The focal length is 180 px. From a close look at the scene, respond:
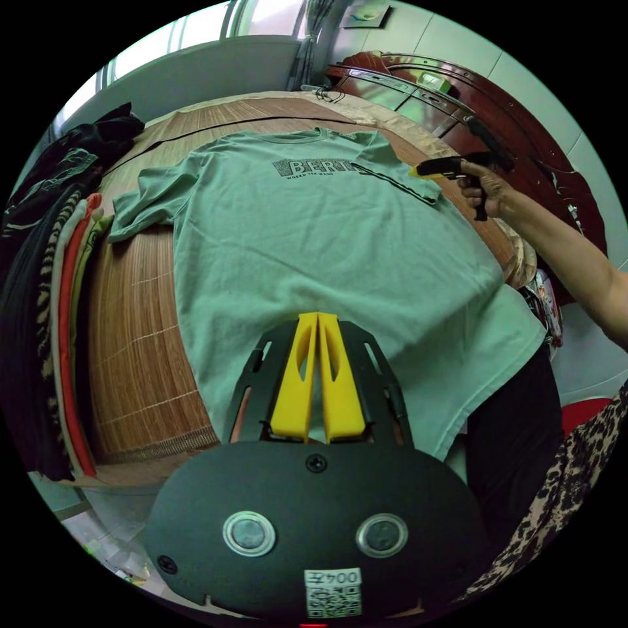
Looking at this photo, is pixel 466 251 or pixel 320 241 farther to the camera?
pixel 466 251

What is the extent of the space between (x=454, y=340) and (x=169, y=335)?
345 millimetres

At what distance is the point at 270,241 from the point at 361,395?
19.5 centimetres

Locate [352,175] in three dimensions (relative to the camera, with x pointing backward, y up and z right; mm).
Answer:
(-288, 278, 71)

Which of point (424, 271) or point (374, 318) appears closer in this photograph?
point (374, 318)

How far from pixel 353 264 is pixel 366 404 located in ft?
0.578

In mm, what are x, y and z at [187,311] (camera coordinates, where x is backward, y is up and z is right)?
(-154, 9, -125)

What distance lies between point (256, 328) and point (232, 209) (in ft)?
0.582

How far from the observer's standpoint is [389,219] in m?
0.255

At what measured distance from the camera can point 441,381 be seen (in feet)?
0.657

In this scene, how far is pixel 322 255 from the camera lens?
20.8 cm

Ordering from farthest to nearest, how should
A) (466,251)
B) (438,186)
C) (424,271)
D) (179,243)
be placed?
(438,186) → (466,251) → (424,271) → (179,243)

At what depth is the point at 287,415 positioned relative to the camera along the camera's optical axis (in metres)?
0.064

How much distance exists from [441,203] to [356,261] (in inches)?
13.52

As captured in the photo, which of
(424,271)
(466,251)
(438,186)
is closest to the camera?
(424,271)

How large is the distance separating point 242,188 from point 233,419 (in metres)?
0.305

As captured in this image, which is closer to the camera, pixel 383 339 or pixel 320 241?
pixel 383 339

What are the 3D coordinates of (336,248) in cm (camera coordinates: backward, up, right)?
(-21.5, 8.7, 2.5)

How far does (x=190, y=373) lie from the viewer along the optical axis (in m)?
0.143

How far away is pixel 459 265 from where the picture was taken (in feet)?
0.824

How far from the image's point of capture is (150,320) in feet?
0.484

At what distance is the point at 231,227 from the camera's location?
0.659 feet

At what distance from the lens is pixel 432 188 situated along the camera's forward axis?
32.4 cm
